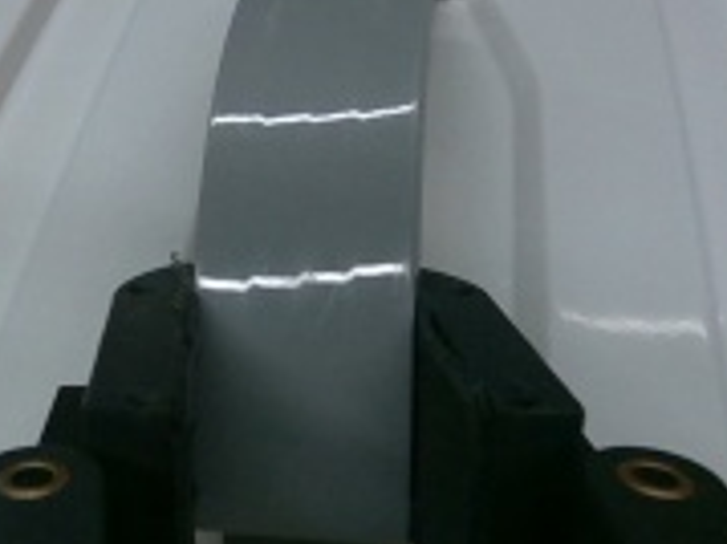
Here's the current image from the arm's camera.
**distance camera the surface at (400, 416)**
0.096m.

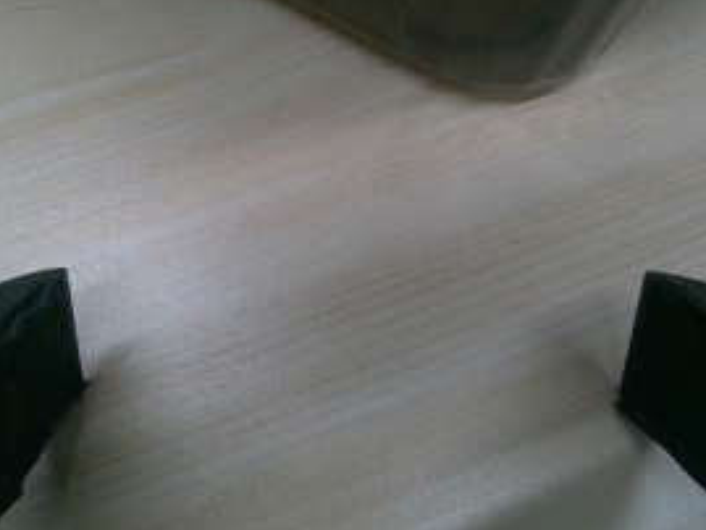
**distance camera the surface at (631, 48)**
0.150m.

